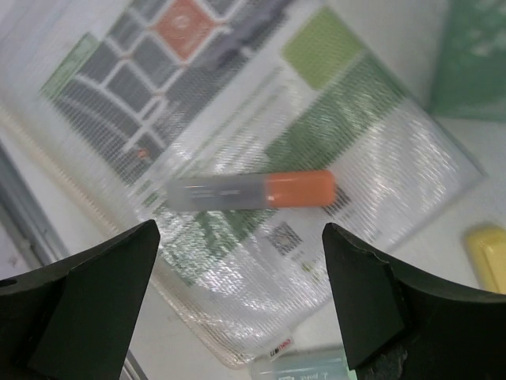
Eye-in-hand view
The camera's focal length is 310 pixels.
- I'm curious how wide the orange-capped grey marker is. Answer in mm. Tell me briefly.
- That'd be about 26 millimetres.
